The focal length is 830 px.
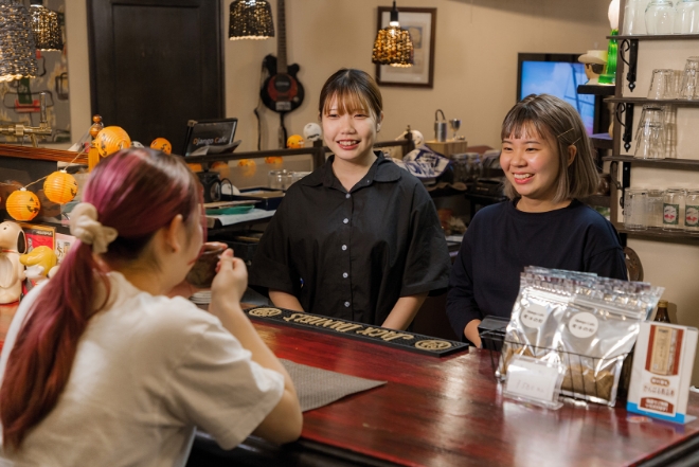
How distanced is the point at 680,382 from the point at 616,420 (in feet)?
0.41

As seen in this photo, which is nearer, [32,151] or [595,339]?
[595,339]

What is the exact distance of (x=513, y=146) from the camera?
2131 mm

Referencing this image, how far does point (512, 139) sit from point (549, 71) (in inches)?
175

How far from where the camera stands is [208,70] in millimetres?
6789

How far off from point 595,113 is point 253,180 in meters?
2.56

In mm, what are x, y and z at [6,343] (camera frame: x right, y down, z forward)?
(-535, 172, 1298)

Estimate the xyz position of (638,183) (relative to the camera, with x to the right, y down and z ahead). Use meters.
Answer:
(1.17, -0.20, 3.38)

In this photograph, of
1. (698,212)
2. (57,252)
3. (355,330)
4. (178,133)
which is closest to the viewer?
(355,330)

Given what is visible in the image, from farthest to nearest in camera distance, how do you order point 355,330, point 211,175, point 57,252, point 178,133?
point 178,133, point 211,175, point 57,252, point 355,330

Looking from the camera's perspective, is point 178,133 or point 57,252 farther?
point 178,133

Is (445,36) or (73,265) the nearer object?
(73,265)

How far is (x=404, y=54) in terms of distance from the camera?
6.04 m

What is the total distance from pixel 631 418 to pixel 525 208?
33.0 inches

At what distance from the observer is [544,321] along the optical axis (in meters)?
1.55

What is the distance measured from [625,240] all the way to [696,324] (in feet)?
1.41

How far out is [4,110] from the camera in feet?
18.7

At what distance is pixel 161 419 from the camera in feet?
4.08

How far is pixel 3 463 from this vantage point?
4.22ft

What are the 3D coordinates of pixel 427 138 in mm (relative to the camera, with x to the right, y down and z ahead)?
(673, -825, 7195)

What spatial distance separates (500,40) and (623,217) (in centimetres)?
354

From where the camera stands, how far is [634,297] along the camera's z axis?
1.53m

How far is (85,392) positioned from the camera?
1.21m
